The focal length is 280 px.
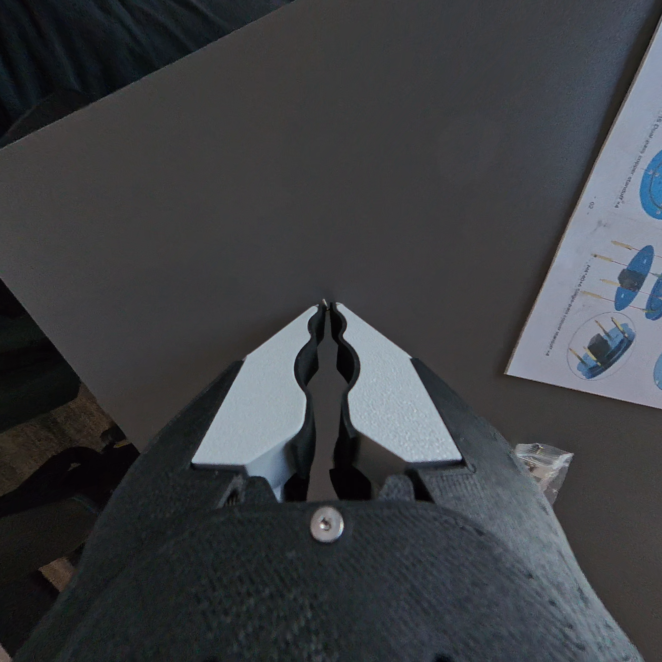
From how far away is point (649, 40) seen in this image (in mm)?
137

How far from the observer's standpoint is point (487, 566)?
1.77 inches

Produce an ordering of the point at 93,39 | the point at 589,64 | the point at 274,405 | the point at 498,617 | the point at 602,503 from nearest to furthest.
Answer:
the point at 498,617
the point at 274,405
the point at 589,64
the point at 602,503
the point at 93,39

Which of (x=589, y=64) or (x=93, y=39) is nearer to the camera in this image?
(x=589, y=64)

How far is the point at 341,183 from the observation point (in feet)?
0.469

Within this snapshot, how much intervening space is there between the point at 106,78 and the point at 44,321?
10.25 inches

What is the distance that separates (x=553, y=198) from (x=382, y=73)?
0.367 ft

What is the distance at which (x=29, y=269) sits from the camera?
13.9 centimetres

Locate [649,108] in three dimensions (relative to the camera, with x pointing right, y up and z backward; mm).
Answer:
(165, 116, -145)

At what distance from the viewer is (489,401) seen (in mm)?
183

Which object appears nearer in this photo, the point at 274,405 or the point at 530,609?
the point at 530,609

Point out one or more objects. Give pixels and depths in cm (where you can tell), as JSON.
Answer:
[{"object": "tiny screw", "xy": [324, 303]}, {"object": "booklet", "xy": [609, 250], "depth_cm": 16.3}, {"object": "small clear bag", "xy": [541, 465]}, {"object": "bare dark worktop", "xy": [322, 143], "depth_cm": 13.7}]

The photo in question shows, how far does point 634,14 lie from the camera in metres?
0.134

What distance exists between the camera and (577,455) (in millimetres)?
201

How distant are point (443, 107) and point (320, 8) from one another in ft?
0.229

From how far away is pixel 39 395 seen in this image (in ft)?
1.364

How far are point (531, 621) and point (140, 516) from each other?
0.068 meters

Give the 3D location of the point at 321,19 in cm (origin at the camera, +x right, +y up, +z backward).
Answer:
(-0.4, 14.0, -12.4)
